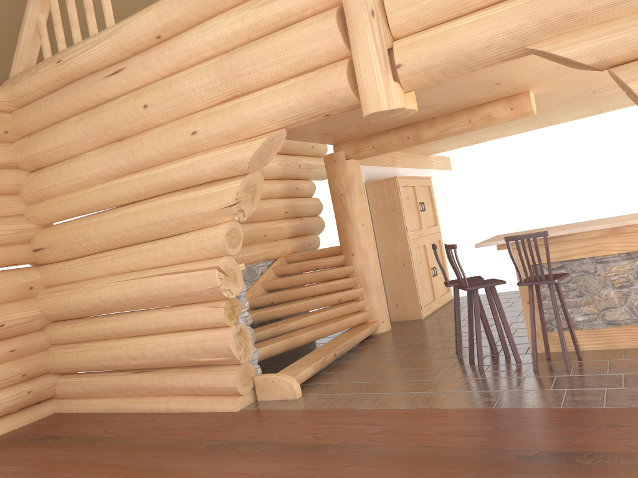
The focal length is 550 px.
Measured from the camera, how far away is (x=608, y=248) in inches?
216

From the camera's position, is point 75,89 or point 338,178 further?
point 338,178

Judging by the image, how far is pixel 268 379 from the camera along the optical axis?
5.95 m

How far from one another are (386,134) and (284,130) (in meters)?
3.17

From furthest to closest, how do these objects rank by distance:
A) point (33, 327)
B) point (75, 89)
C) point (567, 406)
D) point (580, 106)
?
point (580, 106) → point (33, 327) → point (75, 89) → point (567, 406)

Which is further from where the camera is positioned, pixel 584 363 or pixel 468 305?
pixel 468 305

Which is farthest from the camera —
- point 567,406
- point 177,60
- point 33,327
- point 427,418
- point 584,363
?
point 33,327

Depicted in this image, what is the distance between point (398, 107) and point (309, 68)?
1031 millimetres

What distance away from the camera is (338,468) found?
392 cm

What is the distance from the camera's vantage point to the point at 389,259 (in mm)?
9324

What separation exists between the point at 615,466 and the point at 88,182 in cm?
607

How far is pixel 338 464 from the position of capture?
399cm

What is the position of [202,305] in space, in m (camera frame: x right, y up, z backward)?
(-1.27, -0.73, -6.03)

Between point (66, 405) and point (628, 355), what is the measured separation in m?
6.63

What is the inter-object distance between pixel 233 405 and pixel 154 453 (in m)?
1.05

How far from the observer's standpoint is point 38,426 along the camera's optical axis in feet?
22.0

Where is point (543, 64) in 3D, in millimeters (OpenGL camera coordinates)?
(2427, 1888, -5970)

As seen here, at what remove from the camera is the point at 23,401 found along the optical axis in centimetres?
693

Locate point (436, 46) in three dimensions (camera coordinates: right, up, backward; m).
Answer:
(0.95, 1.55, -4.45)

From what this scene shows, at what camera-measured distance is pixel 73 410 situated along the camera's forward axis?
7.09 m

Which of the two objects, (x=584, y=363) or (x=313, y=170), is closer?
(x=584, y=363)

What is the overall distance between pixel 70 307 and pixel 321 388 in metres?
3.33

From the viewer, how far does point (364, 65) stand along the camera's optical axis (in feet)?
15.3
